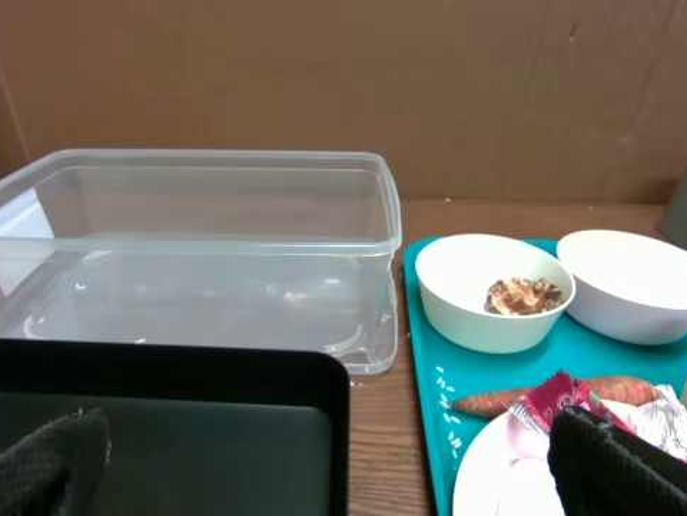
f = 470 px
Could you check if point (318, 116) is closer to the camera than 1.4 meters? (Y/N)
Y.
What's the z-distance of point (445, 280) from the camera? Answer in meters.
0.398
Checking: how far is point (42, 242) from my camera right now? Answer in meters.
0.296
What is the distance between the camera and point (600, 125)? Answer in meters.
0.574
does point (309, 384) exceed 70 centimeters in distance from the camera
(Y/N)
N.
